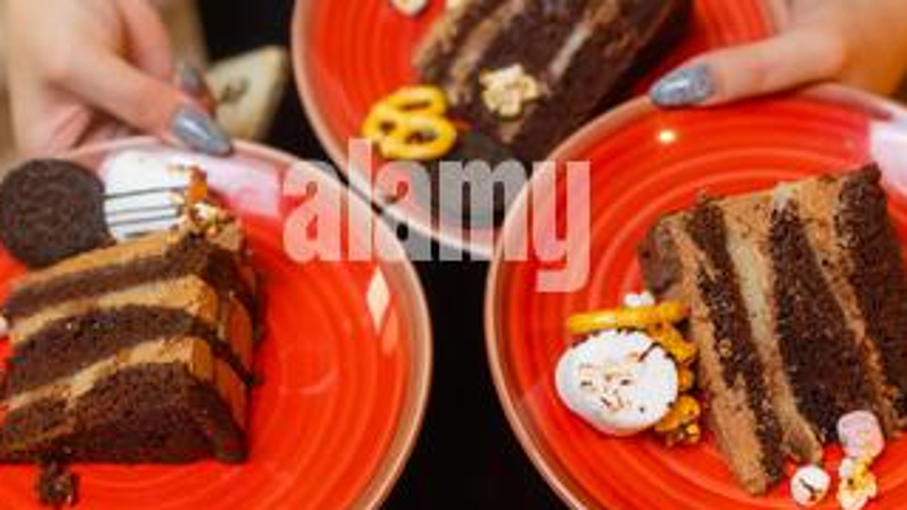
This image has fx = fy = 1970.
<question>6.8cm wide hole, the layered chocolate cake @ x=797, y=318 pass or not</question>
<answer>No</answer>
